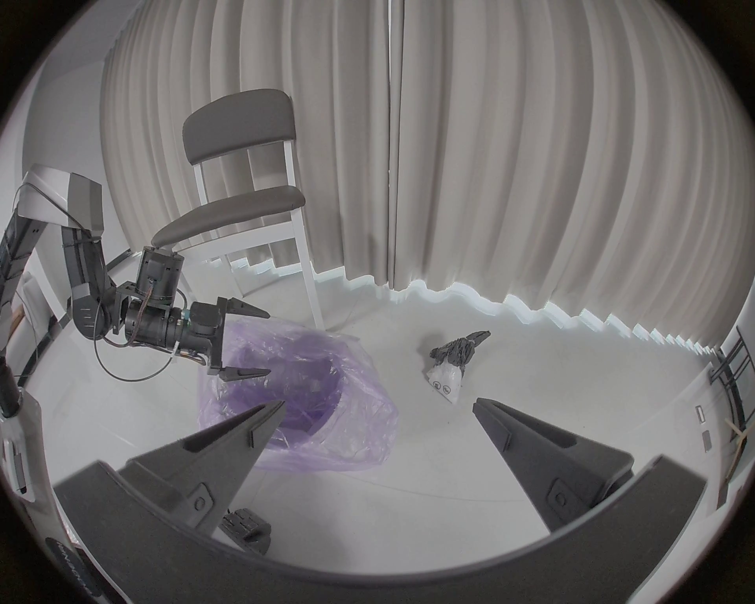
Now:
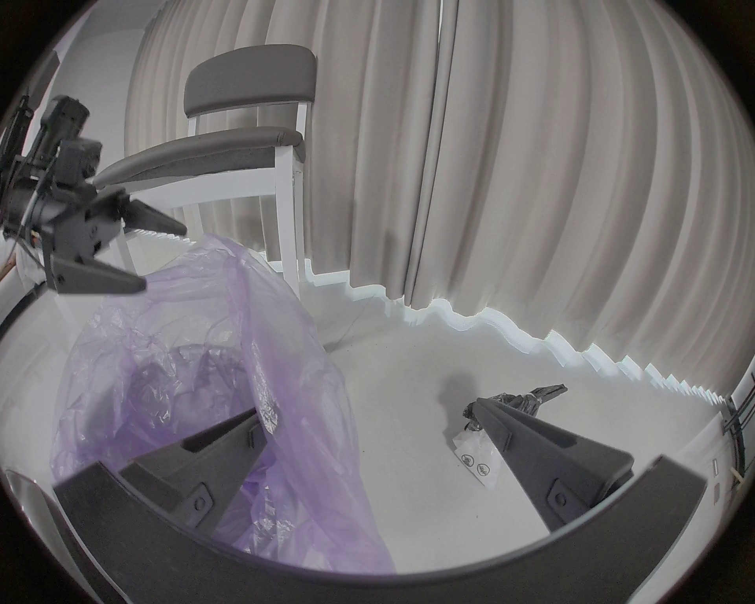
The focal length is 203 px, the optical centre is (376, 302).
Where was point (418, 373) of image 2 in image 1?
[403, 335]
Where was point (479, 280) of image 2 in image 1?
[443, 263]
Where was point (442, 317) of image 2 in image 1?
[420, 294]
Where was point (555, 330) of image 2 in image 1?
[513, 294]
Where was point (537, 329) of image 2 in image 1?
[495, 295]
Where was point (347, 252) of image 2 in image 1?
[340, 253]
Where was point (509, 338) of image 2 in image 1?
[474, 304]
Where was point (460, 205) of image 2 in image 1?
[420, 209]
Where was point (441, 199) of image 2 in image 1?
[404, 209]
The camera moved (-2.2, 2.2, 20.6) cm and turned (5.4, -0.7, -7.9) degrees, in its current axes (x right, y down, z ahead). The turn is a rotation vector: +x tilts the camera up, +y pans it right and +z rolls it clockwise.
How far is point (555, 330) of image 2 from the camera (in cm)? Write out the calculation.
Same point in image 1: (513, 294)
Lens distortion: too large to triangulate
Depth by eye ~ 53.9 cm
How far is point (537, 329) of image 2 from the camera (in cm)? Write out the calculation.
Same point in image 1: (495, 295)
Lens distortion: too large to triangulate
Depth by eye ~ 52.1 cm
